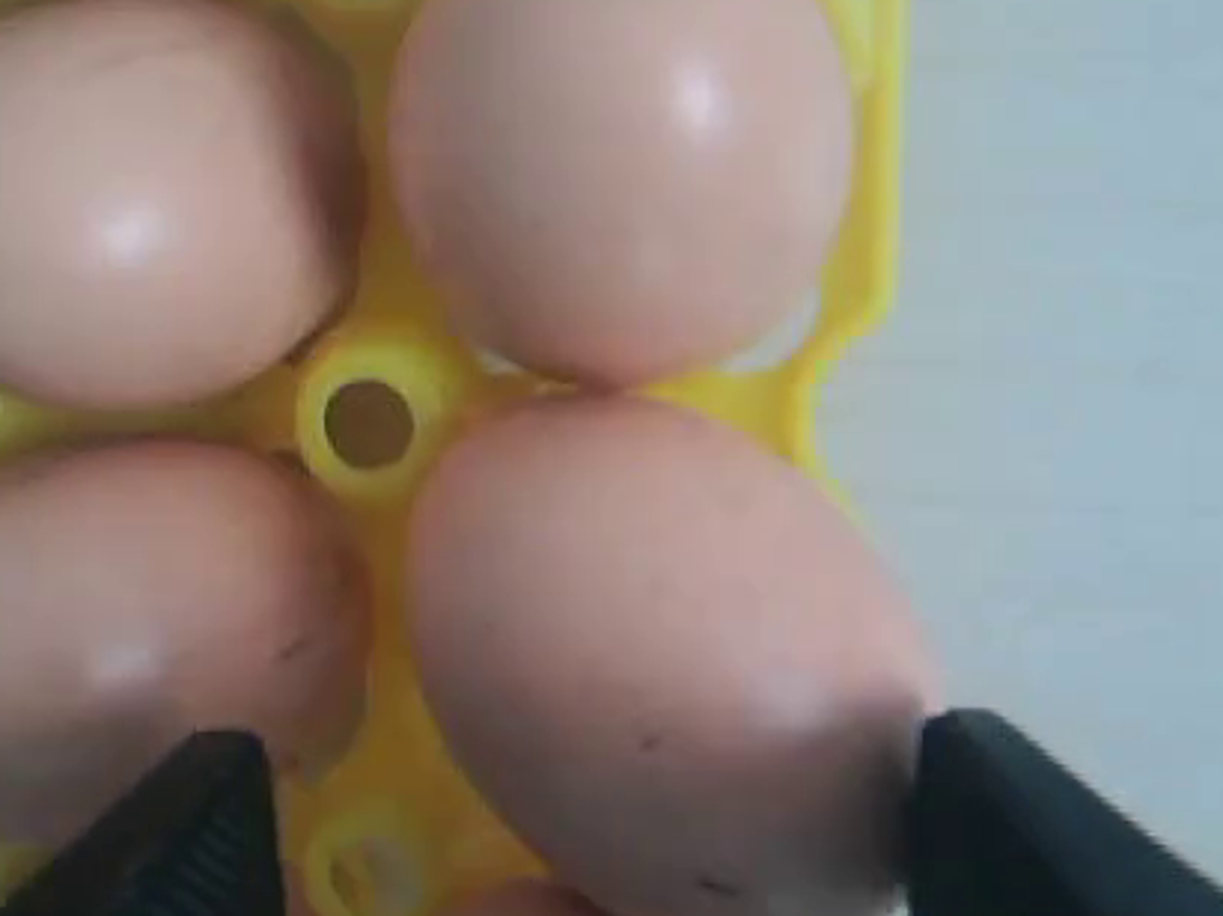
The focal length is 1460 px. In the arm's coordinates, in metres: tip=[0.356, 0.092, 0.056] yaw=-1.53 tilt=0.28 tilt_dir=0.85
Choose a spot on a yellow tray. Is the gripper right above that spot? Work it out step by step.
Yellow tray: at (388, 837)
Spot straight below the gripper: (593, 832)
Gap right in the image ≈ -0.026 m
Gap up in the image ≈ -0.014 m
Image right, in the arm's axes = (cos(yaw), sin(yaw)) = (cos(-1.53), sin(-1.53)) = (0.041, -0.999)
Image up, in the arm's axes = (-sin(yaw), cos(yaw)) = (0.999, 0.041)
Move = gap right × image right + gap up × image up = -0.026 × (0.041, -0.999) + (-0.014) × (0.999, 0.041) = (-0.015, 0.025) m
Goal = tip + move = (0.356, 0.092) + (-0.015, 0.025) = (0.341, 0.117) m
Distance to move = √((-0.015)² + 0.025²) = 0.029 m
Lined up (within 0.02 m)? 0.029 ≥ 0.02, so no
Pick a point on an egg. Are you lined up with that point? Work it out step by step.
Egg: at (626, 114)
Spot straight below the gripper: (593, 832)
Gap right in the image ≈ -0.001 m
Gap up in the image ≈ 0.058 m
Image right, in the arm's axes = (cos(yaw), sin(yaw)) = (cos(-1.53), sin(-1.53)) = (0.041, -0.999)
Image up, in the arm's axes = (-sin(yaw), cos(yaw)) = (0.999, 0.041)
Move = gap right × image right + gap up × image up = -0.001 × (0.041, -0.999) + 0.058 × (0.999, 0.041) = (0.058, 0.003) m
Goal = tip + move = (0.356, 0.092) + (0.058, 0.003) = (0.414, 0.095) m
Distance to move = √(0.058² + 0.003²) = 0.058 m
Lined up (within 0.02 m)? 0.058 ≥ 0.02, so no
